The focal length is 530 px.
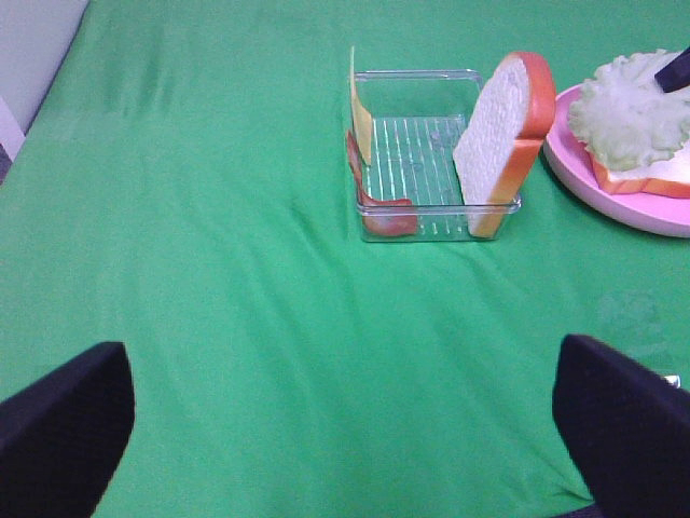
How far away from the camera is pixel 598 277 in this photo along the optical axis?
17.28 inches

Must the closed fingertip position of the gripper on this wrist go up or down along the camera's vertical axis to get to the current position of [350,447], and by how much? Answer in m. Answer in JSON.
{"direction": "down", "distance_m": 0.106}

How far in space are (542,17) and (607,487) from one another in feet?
2.36

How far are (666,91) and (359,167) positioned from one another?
268 mm

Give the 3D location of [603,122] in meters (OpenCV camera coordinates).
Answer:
(0.232, -0.100, 0.478)

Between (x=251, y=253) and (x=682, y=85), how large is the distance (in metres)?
0.38

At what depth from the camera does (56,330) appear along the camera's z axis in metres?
0.40

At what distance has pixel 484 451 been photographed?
34.8 centimetres

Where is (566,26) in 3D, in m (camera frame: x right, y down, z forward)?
(0.287, -0.268, 0.690)

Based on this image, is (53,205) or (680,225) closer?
(680,225)

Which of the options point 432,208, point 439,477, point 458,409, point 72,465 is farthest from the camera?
point 432,208

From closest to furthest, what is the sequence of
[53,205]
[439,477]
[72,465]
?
[72,465], [439,477], [53,205]

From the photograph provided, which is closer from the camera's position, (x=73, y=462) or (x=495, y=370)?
(x=73, y=462)

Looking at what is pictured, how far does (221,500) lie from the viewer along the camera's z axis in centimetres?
32.7

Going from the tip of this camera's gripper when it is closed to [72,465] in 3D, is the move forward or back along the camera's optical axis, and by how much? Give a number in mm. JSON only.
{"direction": "back", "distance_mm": 25}

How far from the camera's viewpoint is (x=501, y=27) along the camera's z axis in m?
0.69

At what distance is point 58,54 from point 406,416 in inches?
21.91

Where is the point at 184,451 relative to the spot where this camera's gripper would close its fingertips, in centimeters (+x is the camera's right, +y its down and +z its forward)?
(-10.1, 10.7, 22.4)

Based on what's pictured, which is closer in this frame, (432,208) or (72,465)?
(72,465)

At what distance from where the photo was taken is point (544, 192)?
0.50 m

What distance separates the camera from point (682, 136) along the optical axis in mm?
440

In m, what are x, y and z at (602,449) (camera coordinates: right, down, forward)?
(0.050, 0.041, 0.103)

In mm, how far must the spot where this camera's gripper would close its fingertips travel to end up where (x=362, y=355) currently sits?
274

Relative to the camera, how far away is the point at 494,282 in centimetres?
43.3

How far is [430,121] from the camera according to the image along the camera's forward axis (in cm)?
56.4

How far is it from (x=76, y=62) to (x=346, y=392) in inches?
19.79

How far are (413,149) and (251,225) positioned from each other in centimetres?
18.3
